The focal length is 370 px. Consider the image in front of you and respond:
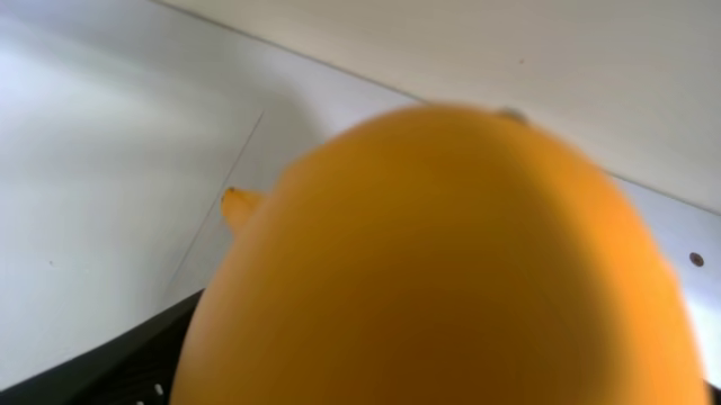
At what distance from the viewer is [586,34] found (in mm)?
146

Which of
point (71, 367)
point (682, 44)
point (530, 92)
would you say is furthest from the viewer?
point (530, 92)

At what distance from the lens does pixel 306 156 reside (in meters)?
0.165

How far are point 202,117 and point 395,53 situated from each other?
0.100 meters

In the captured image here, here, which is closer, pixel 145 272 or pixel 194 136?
pixel 145 272

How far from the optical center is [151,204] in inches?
6.14

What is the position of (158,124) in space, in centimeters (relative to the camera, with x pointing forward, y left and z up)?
(17.1, 9.1, 3.7)

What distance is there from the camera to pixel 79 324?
13.4 centimetres

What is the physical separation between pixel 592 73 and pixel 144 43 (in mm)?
217

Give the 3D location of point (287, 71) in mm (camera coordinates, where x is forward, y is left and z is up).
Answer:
(197, 35, 71)

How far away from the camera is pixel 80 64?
17.7 cm

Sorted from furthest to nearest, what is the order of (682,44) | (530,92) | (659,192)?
(659,192), (530,92), (682,44)

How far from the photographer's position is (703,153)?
17.9 cm

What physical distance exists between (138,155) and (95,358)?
11.8cm

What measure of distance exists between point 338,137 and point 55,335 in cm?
13.4

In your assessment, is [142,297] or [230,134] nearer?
[142,297]

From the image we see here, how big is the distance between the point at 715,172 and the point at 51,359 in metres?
0.307

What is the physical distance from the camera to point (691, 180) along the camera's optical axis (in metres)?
0.195

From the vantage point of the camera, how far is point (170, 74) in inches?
7.19

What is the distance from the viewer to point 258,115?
0.599 feet

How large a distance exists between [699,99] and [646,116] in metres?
0.018

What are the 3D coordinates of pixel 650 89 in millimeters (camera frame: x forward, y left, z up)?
(158, -130, 50)

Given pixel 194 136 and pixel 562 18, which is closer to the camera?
pixel 562 18
